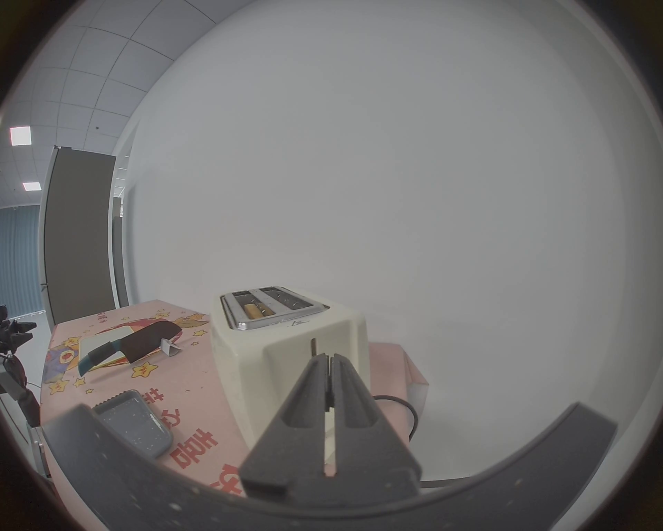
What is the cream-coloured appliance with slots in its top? A toaster
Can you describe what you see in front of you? My gripper is in front of a cream toaster on a table with a pink patterned cloth, with a small grey tray and a dark-handled object nearby and a plain white wall behind.
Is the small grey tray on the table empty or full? Empty
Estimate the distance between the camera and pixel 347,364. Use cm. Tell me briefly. About 7.8 centimetres from the camera.
